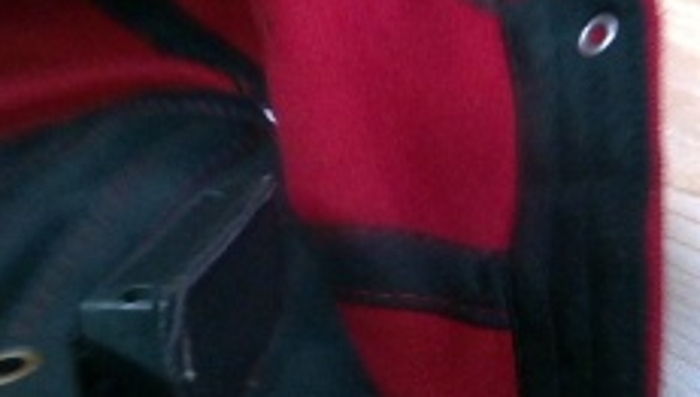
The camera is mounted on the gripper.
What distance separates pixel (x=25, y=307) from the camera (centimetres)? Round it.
It's roughly 13 centimetres from the lens.
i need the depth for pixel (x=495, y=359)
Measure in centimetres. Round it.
It's 9 centimetres away.
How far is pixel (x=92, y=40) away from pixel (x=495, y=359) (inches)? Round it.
Estimated: 5 inches.
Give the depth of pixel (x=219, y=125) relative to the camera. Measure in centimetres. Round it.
It's about 16 centimetres away.
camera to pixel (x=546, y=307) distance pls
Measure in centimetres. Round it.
Pixel (x=546, y=307) sits about 9 centimetres away.
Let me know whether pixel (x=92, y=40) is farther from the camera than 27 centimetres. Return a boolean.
false
